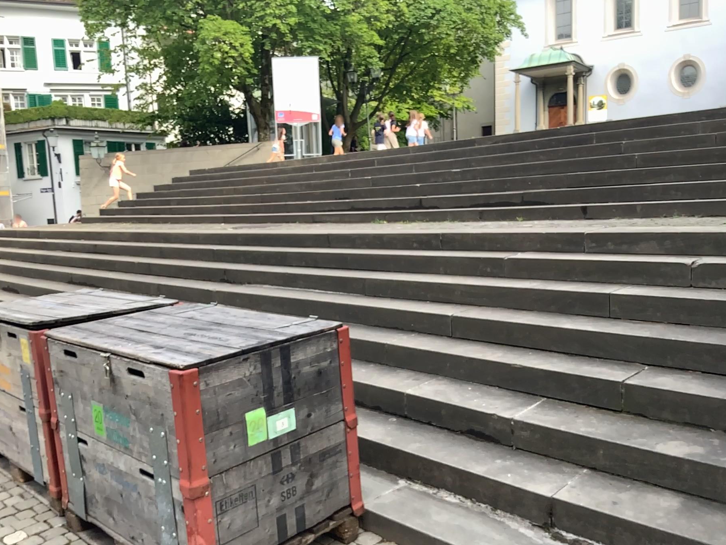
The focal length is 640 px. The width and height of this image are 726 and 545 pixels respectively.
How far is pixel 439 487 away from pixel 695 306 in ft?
5.57

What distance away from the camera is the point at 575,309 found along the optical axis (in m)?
3.89

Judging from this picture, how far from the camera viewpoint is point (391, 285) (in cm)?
499

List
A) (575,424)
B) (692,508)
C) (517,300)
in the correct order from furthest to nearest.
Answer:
(517,300) → (575,424) → (692,508)

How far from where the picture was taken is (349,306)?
4846mm

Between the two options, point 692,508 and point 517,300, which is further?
point 517,300

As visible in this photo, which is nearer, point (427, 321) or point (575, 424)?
point (575, 424)

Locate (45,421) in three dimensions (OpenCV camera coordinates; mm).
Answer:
(-1632, 762, 3293)

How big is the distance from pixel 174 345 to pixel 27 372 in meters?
1.55

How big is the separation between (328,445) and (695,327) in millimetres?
1991

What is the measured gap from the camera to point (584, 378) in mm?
3313

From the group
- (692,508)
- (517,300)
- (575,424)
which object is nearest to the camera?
(692,508)

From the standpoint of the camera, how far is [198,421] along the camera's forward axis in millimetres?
2246

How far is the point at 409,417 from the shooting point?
3511mm

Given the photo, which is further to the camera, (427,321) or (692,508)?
(427,321)

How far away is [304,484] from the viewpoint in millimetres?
2600

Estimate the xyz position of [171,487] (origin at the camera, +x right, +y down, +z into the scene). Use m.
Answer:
(-0.72, 0.81, 2.42)

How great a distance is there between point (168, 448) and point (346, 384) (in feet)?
2.46

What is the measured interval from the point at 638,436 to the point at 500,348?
1090 mm

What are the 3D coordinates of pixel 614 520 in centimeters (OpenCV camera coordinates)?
(94, 93, 241)

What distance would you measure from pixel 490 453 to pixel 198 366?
4.90 feet

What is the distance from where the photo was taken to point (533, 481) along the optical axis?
2.73 metres

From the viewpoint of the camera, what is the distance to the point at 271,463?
2466mm
